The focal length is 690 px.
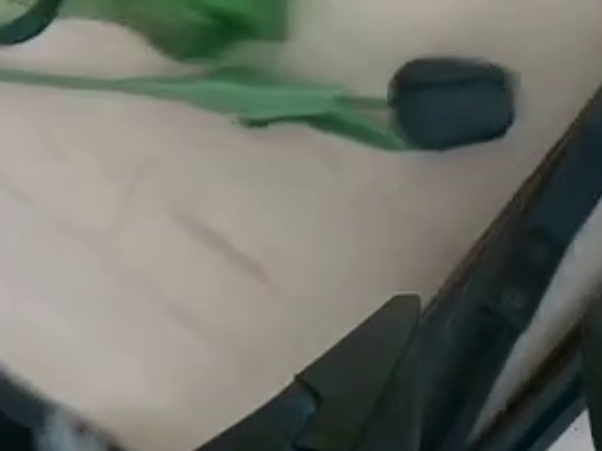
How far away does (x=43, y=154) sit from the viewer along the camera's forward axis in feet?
1.06

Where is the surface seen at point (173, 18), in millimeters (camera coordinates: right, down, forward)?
(-38, -65, 223)

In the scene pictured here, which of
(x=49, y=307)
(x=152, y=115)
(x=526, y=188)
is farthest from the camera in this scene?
(x=49, y=307)

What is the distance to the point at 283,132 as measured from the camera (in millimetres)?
288

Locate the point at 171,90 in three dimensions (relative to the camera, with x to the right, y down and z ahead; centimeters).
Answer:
(-5.0, -5.5, 29.2)

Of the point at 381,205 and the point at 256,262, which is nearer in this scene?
the point at 381,205

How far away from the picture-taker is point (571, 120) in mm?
252

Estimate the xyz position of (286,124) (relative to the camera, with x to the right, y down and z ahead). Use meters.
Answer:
(-0.005, -0.041, 0.287)

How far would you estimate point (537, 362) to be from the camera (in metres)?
0.28

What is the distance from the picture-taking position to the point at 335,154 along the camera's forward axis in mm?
284

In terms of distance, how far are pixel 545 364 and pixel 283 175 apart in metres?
0.14

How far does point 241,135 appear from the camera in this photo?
294 mm

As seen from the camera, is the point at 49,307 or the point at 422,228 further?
the point at 49,307

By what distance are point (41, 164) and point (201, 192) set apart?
72 mm

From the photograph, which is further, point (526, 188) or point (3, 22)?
point (526, 188)

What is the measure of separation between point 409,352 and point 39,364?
1.012 ft

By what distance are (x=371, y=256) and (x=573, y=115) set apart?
10.2 centimetres

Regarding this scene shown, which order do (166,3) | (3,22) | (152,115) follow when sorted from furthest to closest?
(152,115) > (166,3) > (3,22)

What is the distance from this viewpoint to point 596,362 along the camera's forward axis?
90mm

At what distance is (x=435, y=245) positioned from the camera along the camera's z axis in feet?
0.93

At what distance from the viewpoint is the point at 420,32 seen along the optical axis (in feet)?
0.85

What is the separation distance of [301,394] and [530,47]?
0.21 m

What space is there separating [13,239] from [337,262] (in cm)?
14.9
